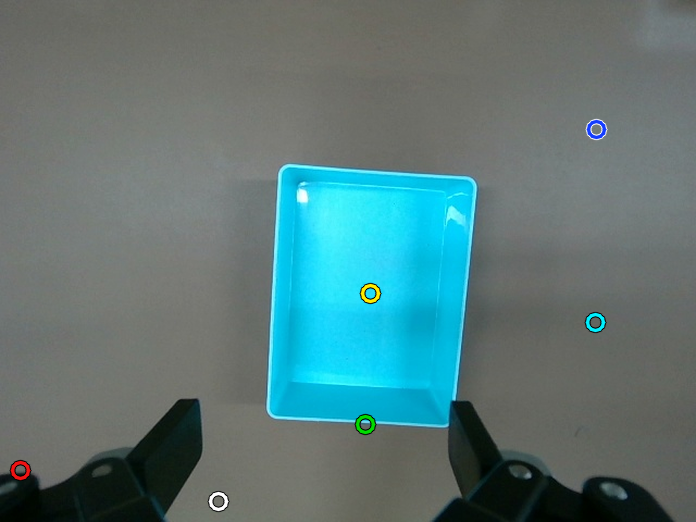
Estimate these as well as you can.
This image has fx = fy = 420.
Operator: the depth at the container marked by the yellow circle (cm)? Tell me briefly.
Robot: I'd say 62.8 cm.
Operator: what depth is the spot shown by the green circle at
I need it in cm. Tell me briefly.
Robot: It's roughly 64.9 cm from the lens.
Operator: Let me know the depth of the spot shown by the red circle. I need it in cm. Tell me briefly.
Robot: I'd say 64.2 cm.
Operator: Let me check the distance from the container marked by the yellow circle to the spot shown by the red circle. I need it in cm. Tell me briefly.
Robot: Approximately 60.1 cm.
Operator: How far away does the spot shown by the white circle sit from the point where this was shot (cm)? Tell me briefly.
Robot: About 65.7 cm from the camera.
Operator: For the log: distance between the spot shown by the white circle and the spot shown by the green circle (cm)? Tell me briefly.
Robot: Around 26.4 cm, point to point.
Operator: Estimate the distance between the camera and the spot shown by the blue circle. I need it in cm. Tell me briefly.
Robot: I'd say 61.2 cm.
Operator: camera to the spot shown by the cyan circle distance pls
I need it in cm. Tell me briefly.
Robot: Looks like 64.2 cm.
